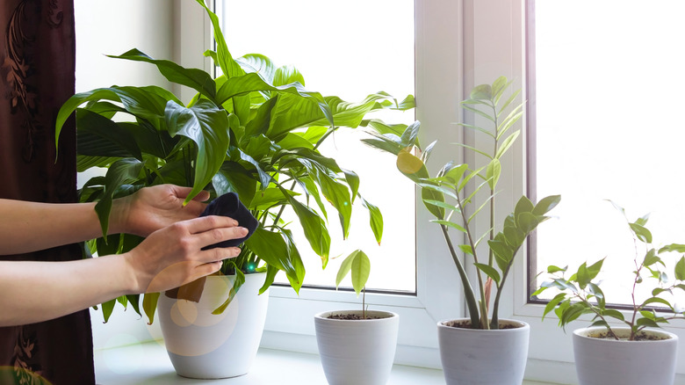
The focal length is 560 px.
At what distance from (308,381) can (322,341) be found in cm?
18

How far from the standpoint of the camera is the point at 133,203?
940 millimetres

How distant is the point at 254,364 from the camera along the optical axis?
1283 mm

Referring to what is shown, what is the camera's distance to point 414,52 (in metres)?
1.27

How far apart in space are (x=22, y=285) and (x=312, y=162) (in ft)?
1.56

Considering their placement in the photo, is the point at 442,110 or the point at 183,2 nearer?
the point at 442,110

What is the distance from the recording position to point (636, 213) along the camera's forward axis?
1.06m

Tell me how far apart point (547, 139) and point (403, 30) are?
0.43 meters

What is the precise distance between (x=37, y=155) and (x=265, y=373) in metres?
0.64

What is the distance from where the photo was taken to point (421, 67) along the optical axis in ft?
4.03

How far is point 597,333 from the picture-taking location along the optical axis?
884 mm

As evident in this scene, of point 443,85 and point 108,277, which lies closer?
point 108,277

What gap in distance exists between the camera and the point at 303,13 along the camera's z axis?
1.49m

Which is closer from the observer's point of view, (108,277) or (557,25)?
(108,277)

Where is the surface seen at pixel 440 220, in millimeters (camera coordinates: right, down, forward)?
(160, 45, 915)

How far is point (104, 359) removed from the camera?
1.36m

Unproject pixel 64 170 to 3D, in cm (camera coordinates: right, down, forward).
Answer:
(-54, -4, 108)

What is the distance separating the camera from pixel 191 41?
1622mm

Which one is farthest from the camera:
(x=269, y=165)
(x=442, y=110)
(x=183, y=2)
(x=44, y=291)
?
(x=183, y=2)

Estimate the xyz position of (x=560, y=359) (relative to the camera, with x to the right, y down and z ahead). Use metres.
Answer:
(0.41, 0.32, 1.06)

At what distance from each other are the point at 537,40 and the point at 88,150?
93cm

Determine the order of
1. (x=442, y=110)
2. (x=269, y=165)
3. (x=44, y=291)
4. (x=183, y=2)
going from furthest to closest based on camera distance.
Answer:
(x=183, y=2) → (x=442, y=110) → (x=269, y=165) → (x=44, y=291)

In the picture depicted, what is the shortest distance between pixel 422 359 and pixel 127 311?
80 cm
